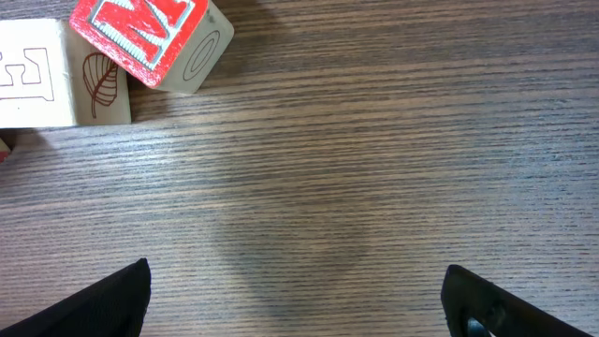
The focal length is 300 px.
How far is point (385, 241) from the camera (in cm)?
12.5
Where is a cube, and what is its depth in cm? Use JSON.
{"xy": [63, 82], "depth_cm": 8.7}
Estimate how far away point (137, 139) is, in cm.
12.1
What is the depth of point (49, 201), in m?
0.127
